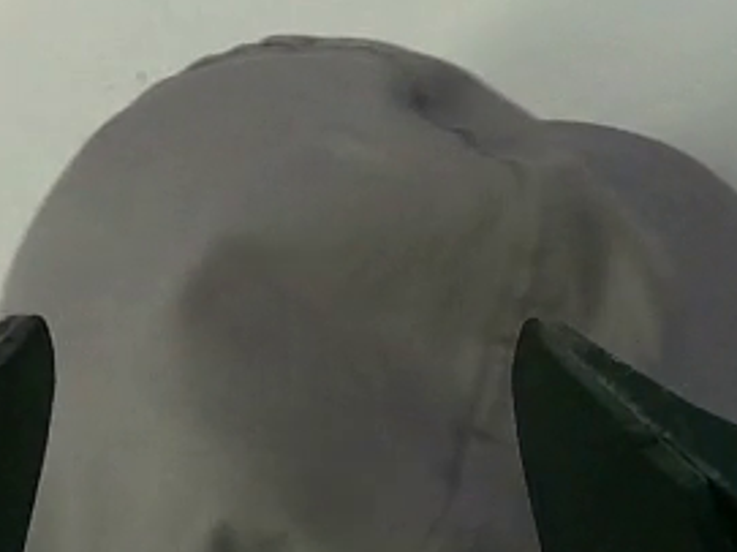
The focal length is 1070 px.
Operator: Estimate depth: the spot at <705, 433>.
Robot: 10.1 cm.
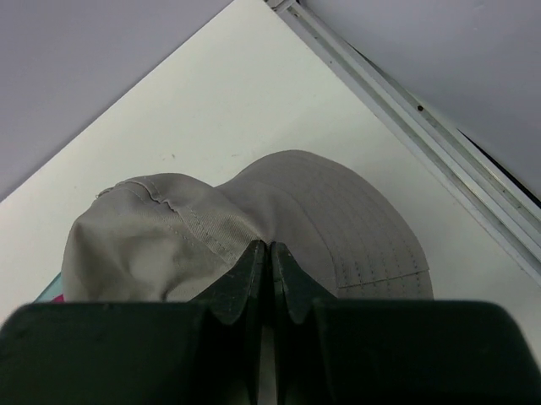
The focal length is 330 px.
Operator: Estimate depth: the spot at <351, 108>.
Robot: 43.4 cm.
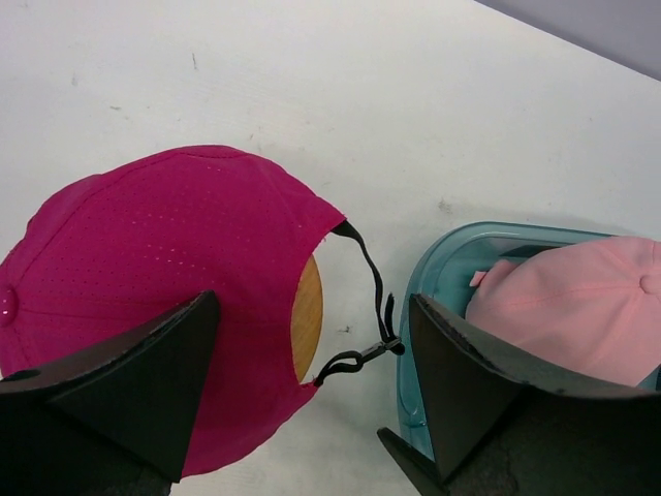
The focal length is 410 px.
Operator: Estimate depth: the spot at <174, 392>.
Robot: 10.7 cm.
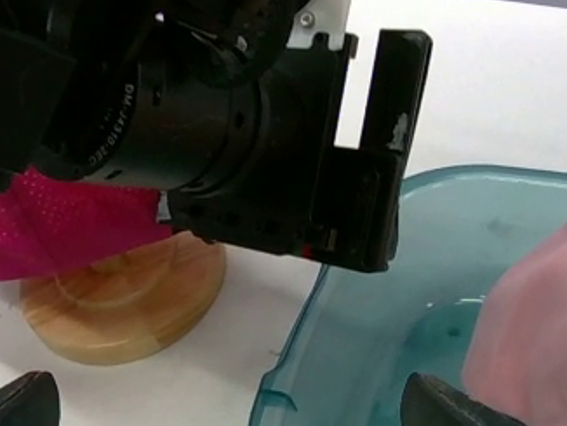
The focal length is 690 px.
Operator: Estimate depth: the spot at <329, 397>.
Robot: 36.9 cm.
